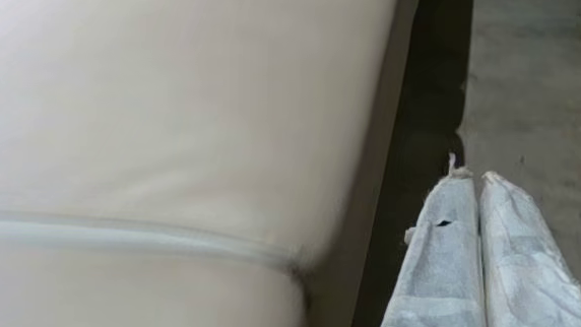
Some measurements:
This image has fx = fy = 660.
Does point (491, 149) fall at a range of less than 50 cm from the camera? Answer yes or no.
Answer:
no
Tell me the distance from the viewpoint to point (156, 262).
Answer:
approx. 43.2 cm
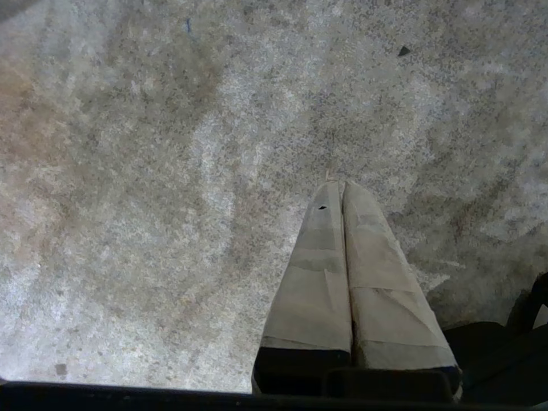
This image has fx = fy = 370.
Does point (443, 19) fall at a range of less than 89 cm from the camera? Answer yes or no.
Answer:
yes
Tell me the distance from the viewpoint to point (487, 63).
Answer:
approx. 40.7 cm
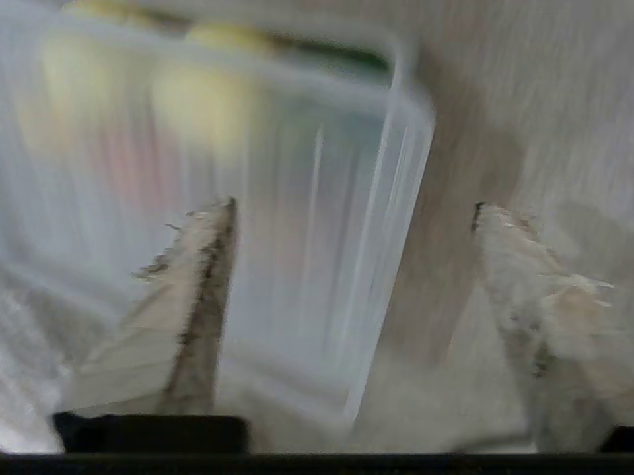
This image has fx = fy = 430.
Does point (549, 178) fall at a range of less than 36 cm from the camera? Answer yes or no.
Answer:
yes
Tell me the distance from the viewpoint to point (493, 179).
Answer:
approx. 21.9 cm
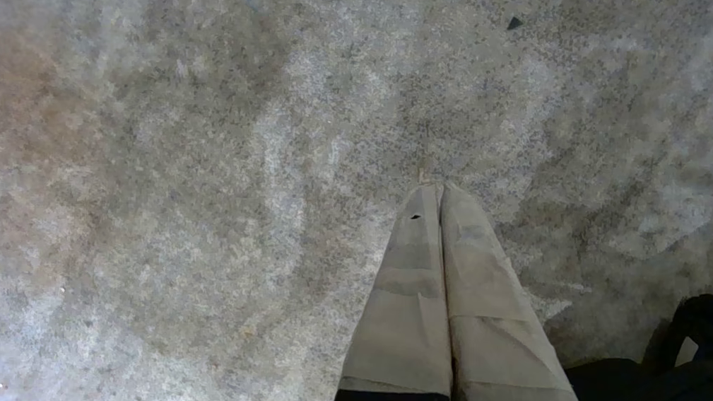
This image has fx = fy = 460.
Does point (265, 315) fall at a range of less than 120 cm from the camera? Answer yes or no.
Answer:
yes
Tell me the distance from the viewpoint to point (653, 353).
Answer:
approx. 48.0 cm
